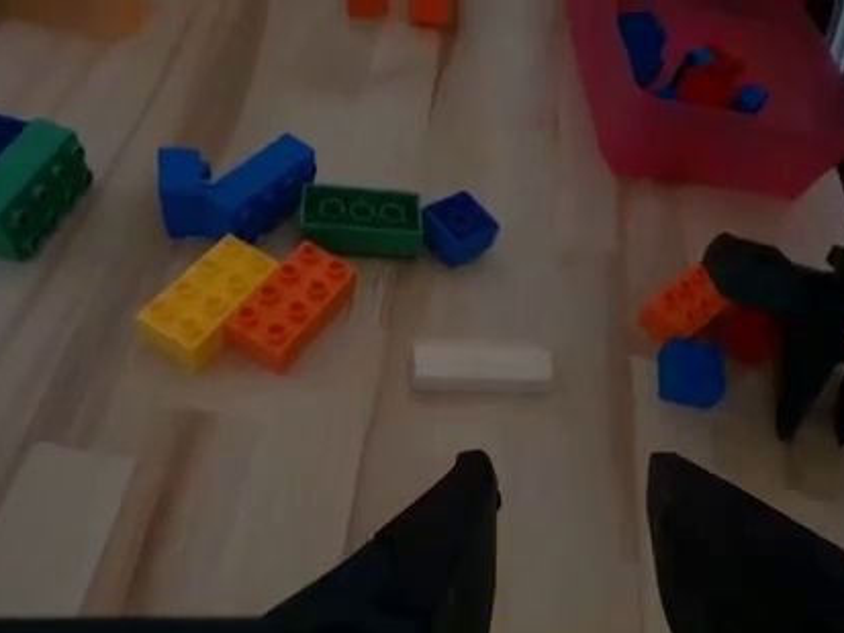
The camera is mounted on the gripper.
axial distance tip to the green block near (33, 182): 0.22 metres.
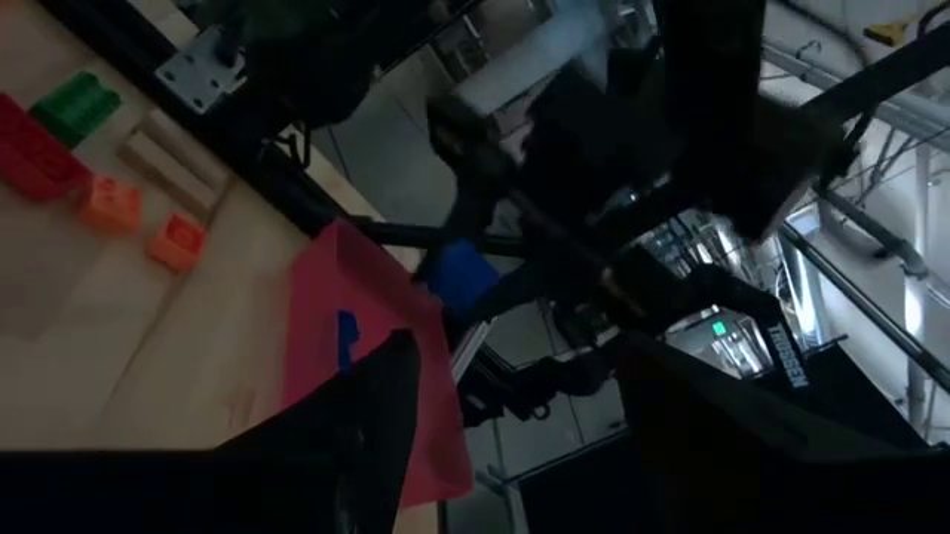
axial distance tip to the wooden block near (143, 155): 0.29 metres.
